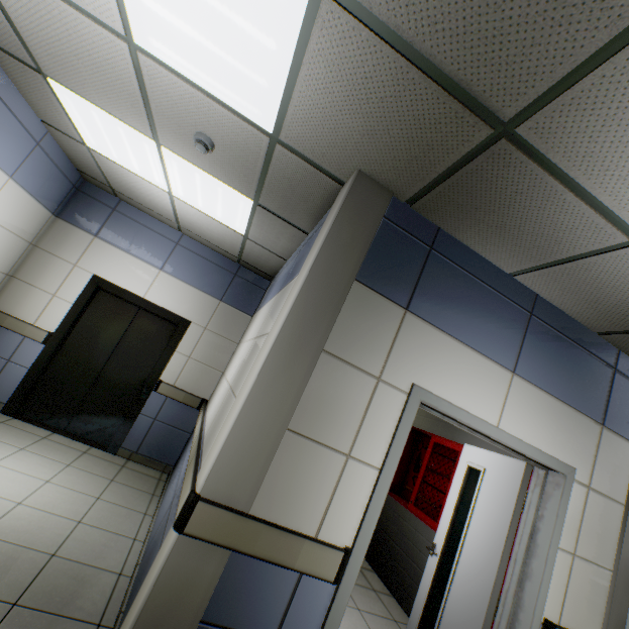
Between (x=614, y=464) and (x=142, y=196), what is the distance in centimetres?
581

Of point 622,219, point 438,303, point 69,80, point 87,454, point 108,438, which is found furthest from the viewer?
point 108,438

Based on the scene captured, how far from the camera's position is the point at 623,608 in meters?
2.41

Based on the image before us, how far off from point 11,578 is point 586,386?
4334mm

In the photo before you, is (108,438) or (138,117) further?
(108,438)

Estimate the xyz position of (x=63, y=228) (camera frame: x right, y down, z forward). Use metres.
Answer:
(-3.61, -1.23, 4.68)

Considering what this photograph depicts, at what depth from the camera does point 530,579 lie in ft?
7.44

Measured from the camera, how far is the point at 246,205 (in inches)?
131

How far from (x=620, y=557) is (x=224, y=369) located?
4731mm

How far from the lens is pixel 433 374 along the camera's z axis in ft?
7.14

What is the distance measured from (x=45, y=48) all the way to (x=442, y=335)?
11.8 feet

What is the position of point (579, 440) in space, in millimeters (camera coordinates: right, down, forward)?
(2072, 989, 2504)

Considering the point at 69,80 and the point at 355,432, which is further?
the point at 69,80

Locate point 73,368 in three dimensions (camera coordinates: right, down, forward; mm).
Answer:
(-3423, 761, 4608)

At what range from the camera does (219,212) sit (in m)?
3.78

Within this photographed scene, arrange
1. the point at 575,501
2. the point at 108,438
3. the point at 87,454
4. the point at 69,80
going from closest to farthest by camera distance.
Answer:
the point at 575,501, the point at 69,80, the point at 87,454, the point at 108,438

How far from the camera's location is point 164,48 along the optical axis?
76.7 inches

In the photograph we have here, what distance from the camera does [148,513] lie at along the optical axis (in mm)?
3501

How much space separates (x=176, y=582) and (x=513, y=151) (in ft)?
8.77

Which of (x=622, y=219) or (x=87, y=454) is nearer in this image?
(x=622, y=219)

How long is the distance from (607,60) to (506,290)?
1.56 meters

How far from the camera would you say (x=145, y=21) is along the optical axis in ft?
6.00

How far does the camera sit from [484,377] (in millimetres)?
2299
